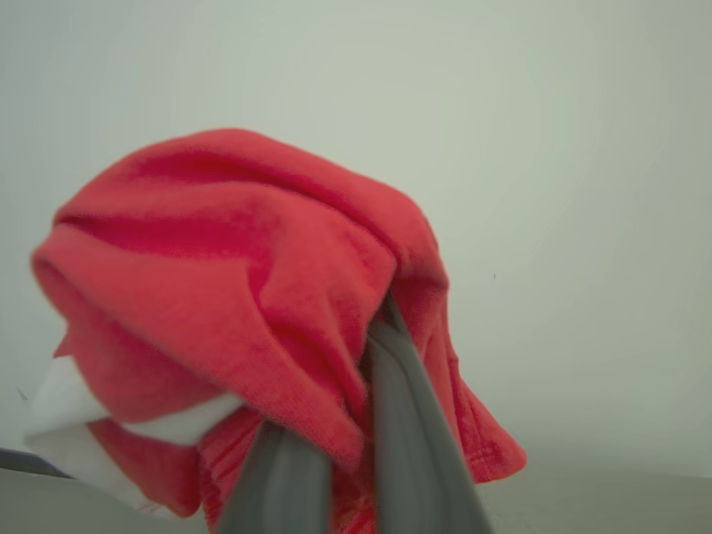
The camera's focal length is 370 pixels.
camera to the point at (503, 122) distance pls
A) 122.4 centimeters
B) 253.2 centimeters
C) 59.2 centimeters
C

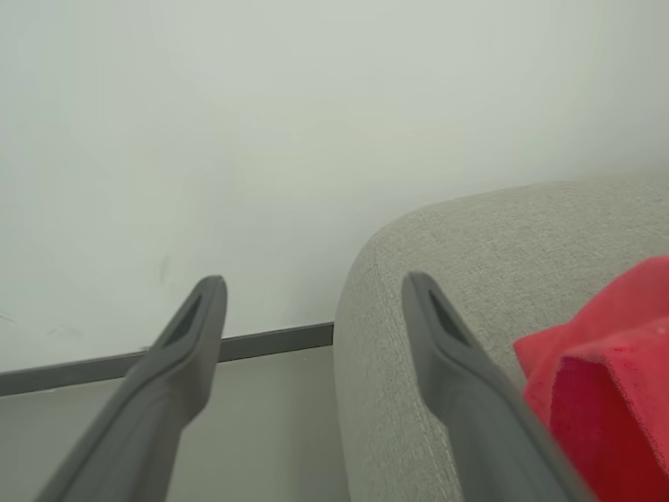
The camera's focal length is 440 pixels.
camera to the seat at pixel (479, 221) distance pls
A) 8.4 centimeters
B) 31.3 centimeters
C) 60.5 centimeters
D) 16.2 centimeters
B

